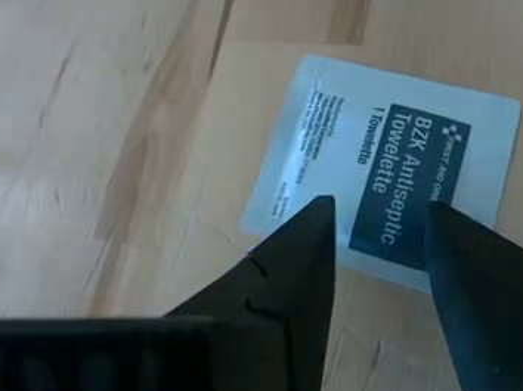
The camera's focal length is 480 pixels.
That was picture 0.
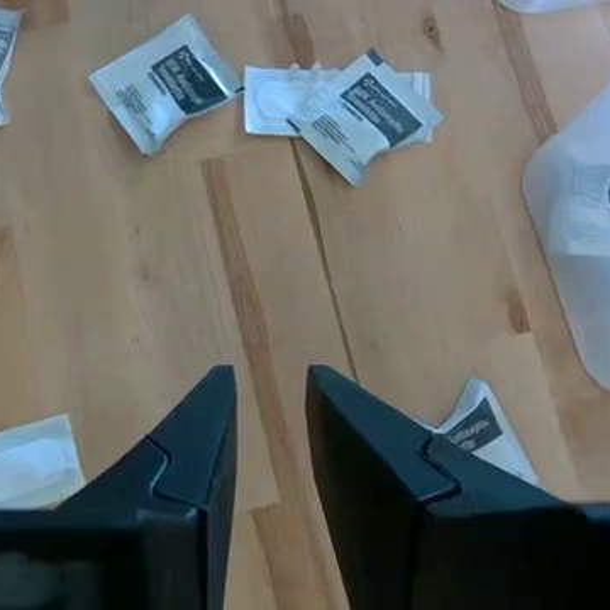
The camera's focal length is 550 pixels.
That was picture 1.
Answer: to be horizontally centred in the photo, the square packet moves right.
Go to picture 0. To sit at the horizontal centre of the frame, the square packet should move left.
